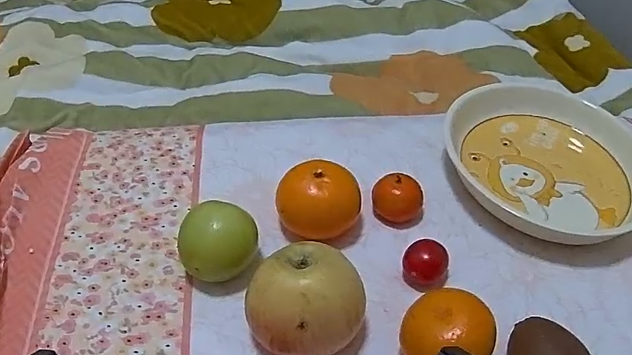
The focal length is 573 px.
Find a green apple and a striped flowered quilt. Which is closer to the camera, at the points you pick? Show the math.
Green apple: at (217, 241), depth ≈ 37.3 cm
Striped flowered quilt: at (181, 47), depth ≈ 99.6 cm
Comparison: 37.3 < 99.6
Answer: green apple
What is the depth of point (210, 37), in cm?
101.5
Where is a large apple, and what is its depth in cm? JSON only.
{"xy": [305, 302], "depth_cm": 31.6}
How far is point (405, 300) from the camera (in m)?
0.377
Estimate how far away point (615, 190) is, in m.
0.425
